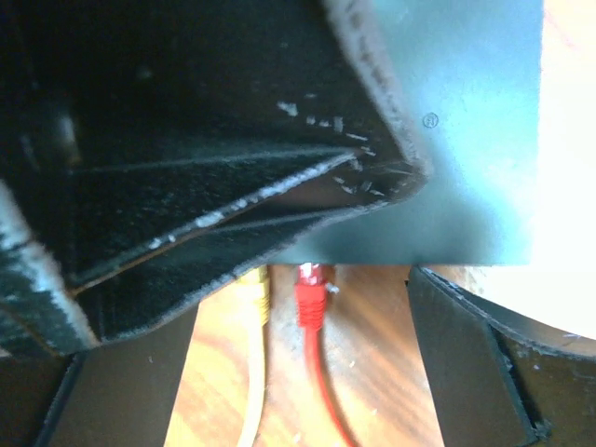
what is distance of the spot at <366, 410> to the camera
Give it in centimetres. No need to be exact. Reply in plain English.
The spot at <366, 410> appears at a camera distance of 18 cm.
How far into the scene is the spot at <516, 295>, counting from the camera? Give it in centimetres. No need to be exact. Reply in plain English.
The spot at <516, 295> has a depth from the camera of 16 cm.
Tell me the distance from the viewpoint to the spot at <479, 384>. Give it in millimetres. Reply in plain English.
From where the picture was taken, the spot at <479, 384> is about 89 mm away.
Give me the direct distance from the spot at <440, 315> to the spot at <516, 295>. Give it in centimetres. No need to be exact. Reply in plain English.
The spot at <440, 315> and the spot at <516, 295> sit about 7 cm from each other.
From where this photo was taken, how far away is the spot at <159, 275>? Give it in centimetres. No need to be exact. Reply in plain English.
The distance from the camera to the spot at <159, 275> is 7 cm.
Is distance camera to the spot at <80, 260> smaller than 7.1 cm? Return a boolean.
true
